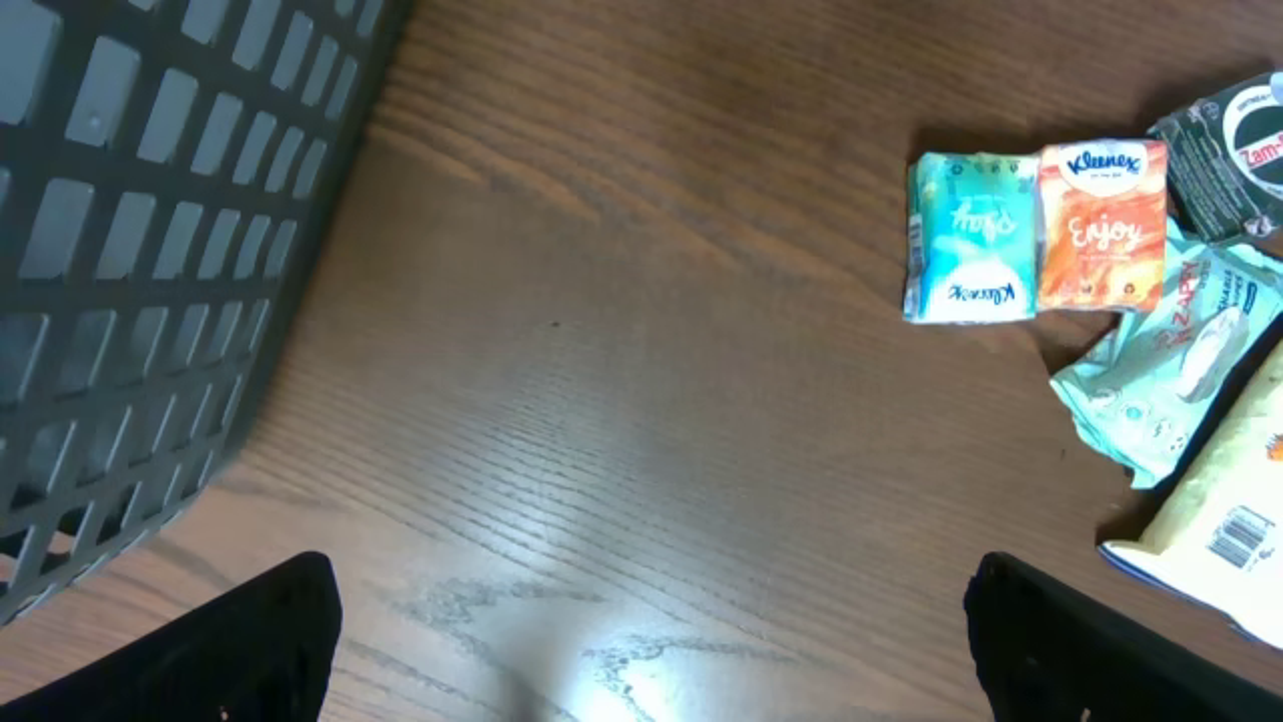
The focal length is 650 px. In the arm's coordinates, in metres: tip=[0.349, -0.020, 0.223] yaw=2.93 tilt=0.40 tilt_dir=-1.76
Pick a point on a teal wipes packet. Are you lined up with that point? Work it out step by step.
Teal wipes packet: at (973, 191)
Where the gripper would land: (649, 403)
Offset right in the image ≈ 0.139 m
Offset up in the image ≈ 0.099 m
Image right, in the arm's axes = (cos(yaw), sin(yaw)) = (cos(2.93), sin(2.93)) = (-0.978, 0.210)
Image up, in the arm's axes = (-sin(yaw), cos(yaw)) = (-0.210, -0.978)
Move = offset right × image right + offset up × image up = 0.139 × (-0.978, 0.210) + 0.099 × (-0.210, -0.978) = (-0.157, -0.068) m
Target = tip + move = (0.349, -0.020) + (-0.157, -0.068) = (0.192, -0.088) m
Length of the move = √((-0.157)² + (-0.068)²) = 0.171 m
Lined up (within 0.02 m)? 0.171 ≥ 0.02, so no
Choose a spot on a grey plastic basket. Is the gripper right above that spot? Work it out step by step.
Grey plastic basket: at (185, 107)
Where the gripper would land: (649, 403)
Offset right in the image ≈ -0.133 m
Offset up in the image ≈ 0.100 m
Image right, in the arm's axes = (cos(yaw), sin(yaw)) = (cos(2.93), sin(2.93)) = (-0.978, 0.210)
Image up, in the arm's axes = (-sin(yaw), cos(yaw)) = (-0.210, -0.978)
Move = offset right × image right + offset up × image up = -0.133 × (-0.978, 0.210) + 0.100 × (-0.210, -0.978) = (0.109, -0.126) m
Target = tip + move = (0.349, -0.020) + (0.109, -0.126) = (0.458, -0.146) m
Length of the move = √(0.109² + (-0.126)²) = 0.167 m
Lined up (within 0.02 m)? 0.167 ≥ 0.02, so no
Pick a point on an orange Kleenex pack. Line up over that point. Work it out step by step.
Orange Kleenex pack: at (1103, 177)
Where the gripper would land: (649, 403)
Offset right in the image ≈ 0.196 m
Offset up in the image ≈ 0.106 m
Image right, in the arm's axes = (cos(yaw), sin(yaw)) = (cos(2.93), sin(2.93)) = (-0.978, 0.210)
Image up, in the arm's axes = (-sin(yaw), cos(yaw)) = (-0.210, -0.978)
Move = offset right × image right + offset up × image up = 0.196 × (-0.978, 0.210) + 0.106 × (-0.210, -0.978) = (-0.214, -0.063) m
Target = tip + move = (0.349, -0.020) + (-0.214, -0.063) = (0.135, -0.083) m
Length of the move = √((-0.214)² + (-0.063)²) = 0.223 m
Lined up before the move (within 0.02 m)? 0.223 ≥ 0.02, so no
